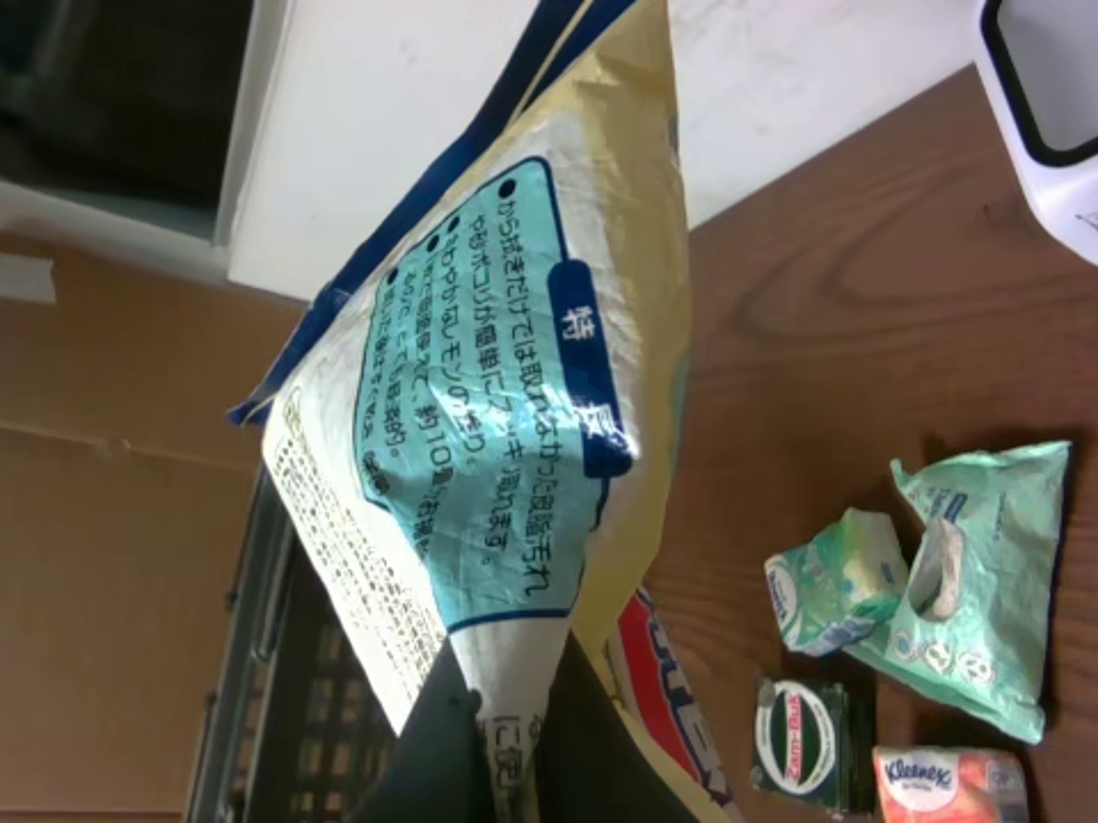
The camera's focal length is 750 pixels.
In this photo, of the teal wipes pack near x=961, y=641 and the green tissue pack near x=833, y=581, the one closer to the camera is the teal wipes pack.
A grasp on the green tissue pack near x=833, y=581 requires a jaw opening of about 7 centimetres.
